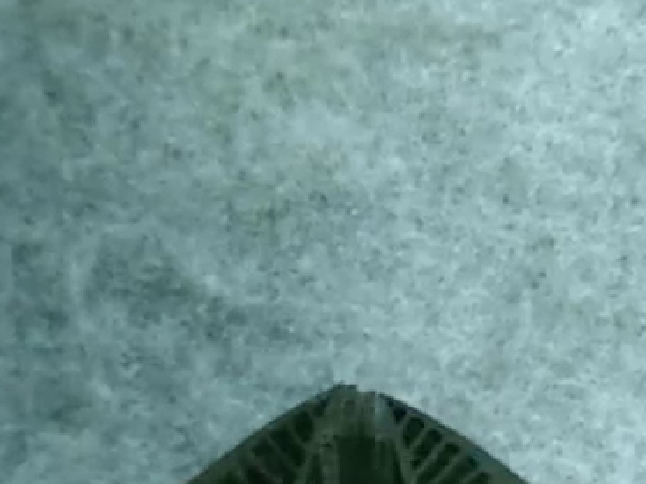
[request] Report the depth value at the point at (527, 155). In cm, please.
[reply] about 12.9 centimeters
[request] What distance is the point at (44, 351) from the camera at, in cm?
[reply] about 12.6 centimeters
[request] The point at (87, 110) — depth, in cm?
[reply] about 12.9 centimeters
